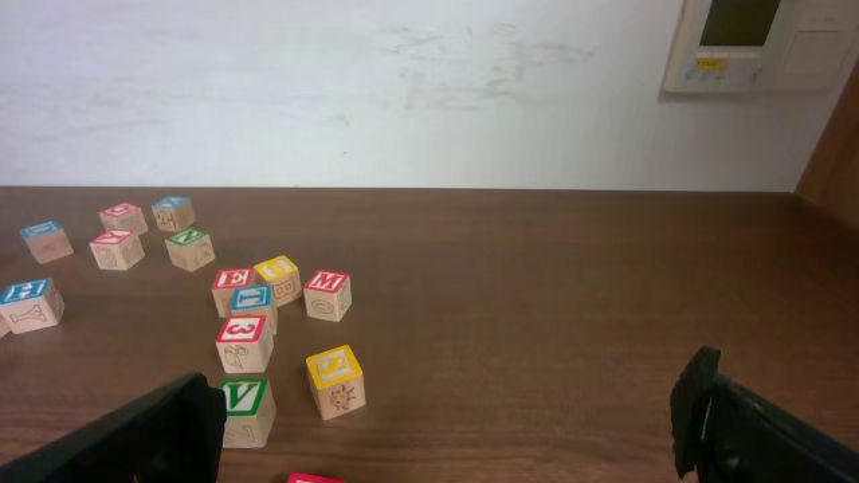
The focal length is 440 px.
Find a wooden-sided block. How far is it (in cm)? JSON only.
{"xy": [251, 409], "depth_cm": 25.9}
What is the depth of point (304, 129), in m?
0.583
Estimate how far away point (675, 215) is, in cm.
57.2
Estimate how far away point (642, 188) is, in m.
0.639
